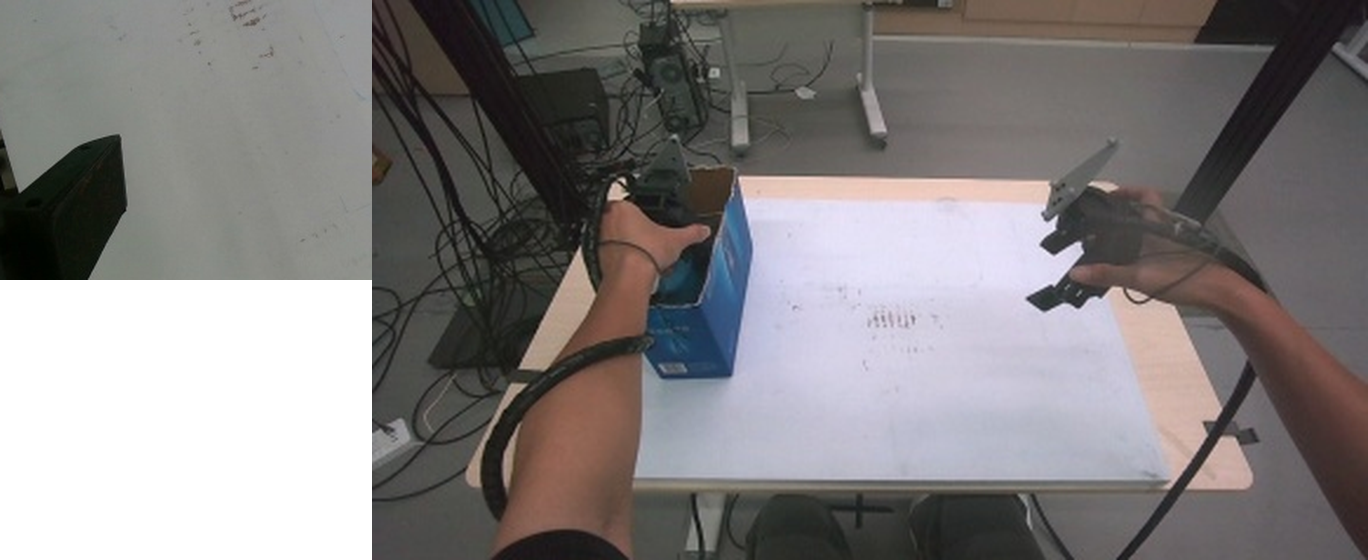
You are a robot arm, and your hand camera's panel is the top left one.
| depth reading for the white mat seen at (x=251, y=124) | 28.5 centimetres |
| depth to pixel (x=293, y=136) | 28.1 centimetres |
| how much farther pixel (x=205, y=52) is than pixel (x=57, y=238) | 23.2 centimetres |
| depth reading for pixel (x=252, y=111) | 28.7 centimetres |
